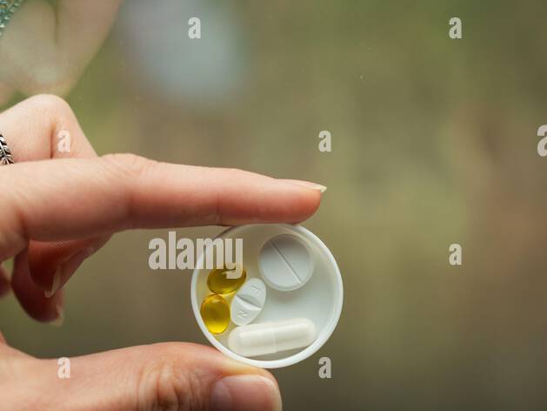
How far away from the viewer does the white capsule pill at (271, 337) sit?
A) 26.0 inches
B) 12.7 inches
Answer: B
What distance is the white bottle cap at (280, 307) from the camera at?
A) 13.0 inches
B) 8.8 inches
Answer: A
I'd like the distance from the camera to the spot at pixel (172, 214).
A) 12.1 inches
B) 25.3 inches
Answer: A
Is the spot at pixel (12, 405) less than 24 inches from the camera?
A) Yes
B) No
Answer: A
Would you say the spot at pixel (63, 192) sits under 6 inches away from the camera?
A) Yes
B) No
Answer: B
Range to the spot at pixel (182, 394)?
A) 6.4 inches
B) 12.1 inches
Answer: B
